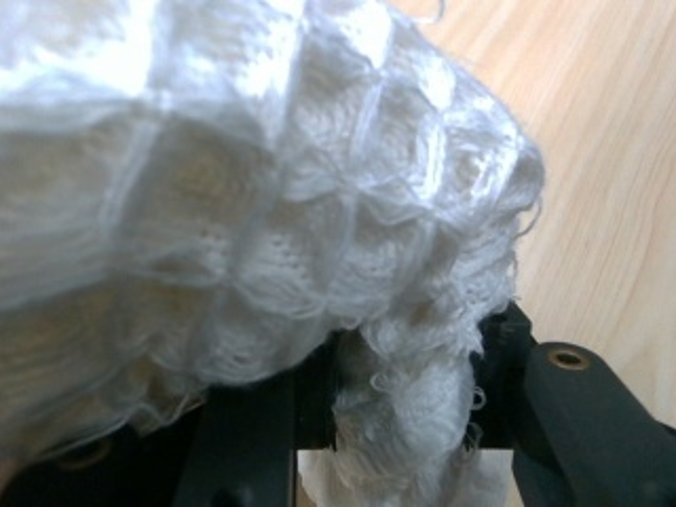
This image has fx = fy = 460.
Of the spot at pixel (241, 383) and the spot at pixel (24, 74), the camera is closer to the spot at pixel (24, 74).
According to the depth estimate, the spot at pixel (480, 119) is 0.066 m from the camera.
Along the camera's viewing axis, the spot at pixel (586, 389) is 0.065 m out.
